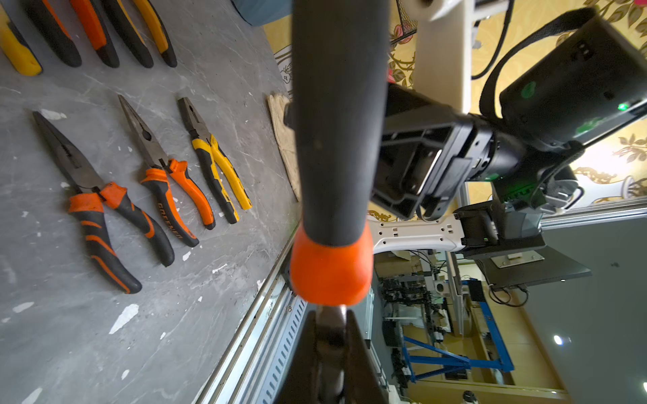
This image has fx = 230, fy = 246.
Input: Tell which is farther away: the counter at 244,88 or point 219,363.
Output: counter at 244,88
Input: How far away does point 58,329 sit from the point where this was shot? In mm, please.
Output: 176
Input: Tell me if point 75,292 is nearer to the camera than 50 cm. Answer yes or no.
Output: yes
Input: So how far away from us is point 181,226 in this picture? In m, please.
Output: 0.261
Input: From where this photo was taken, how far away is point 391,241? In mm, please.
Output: 422
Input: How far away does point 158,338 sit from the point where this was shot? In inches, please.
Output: 9.3
